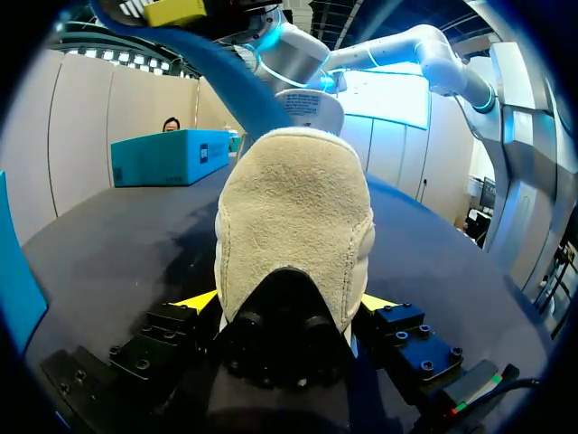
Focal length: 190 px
**Is the distance from the camera to pixel <207, 95> greater than the distance to pixel <277, 241>?
a. No
b. Yes**
b

**How far is pixel <414, 294> away from pixel <207, 95>?
a. 172.5 centimetres
b. 543.8 centimetres
c. 306.3 centimetres
d. 965.7 centimetres**
c

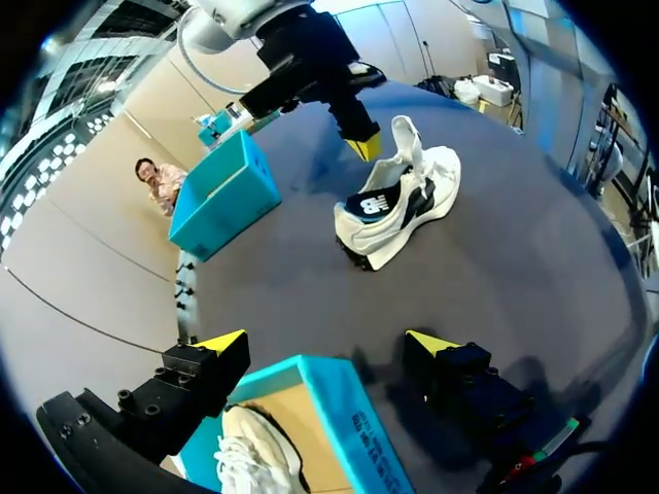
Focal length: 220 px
**Is the distance from the camera to pixel <298, 362> greater than the distance to pixel <180, 252>?
a. Yes
b. No**
b

**How far is the shoebox at <360, 431> away from pixel <203, 254>?
a. 57.6 centimetres
b. 84.4 centimetres**
a

